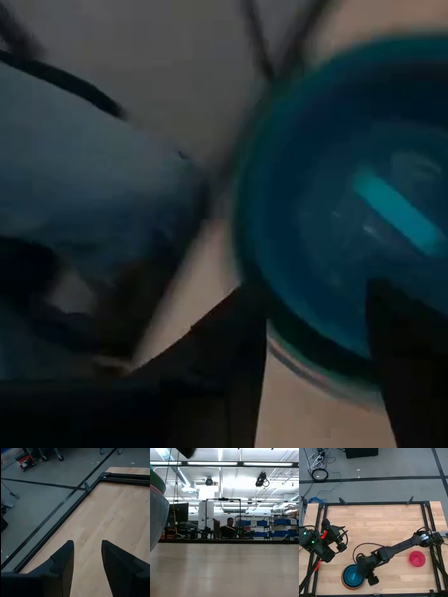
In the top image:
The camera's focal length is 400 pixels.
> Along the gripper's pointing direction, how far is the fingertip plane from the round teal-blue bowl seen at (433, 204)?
7.7 cm
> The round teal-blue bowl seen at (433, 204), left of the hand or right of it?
Right
